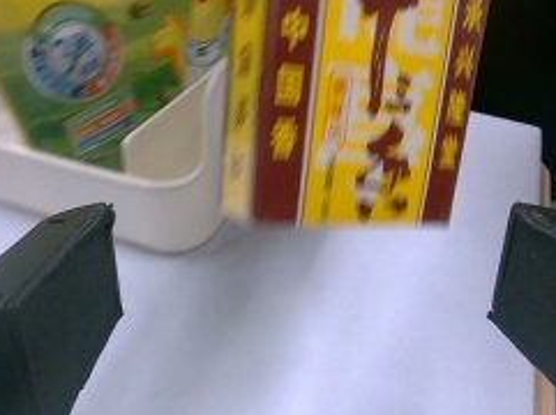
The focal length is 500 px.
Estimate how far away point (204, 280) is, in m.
0.24
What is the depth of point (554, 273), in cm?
8.7
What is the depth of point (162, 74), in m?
0.25
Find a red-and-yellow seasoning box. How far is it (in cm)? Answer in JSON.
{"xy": [354, 51], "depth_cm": 12.9}
